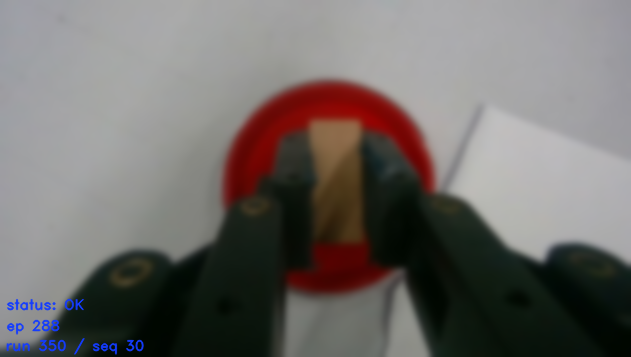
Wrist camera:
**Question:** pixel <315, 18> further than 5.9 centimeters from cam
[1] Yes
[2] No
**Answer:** 1

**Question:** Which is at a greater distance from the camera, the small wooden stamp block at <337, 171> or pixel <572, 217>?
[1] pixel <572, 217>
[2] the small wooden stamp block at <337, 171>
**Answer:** 1

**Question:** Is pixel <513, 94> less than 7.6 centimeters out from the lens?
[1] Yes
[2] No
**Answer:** 2

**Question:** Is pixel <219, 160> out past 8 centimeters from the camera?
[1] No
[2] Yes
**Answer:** 2

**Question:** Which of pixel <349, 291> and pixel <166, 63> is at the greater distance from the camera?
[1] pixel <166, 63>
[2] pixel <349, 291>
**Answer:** 1

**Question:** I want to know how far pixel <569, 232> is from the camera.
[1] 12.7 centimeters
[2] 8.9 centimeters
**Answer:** 1

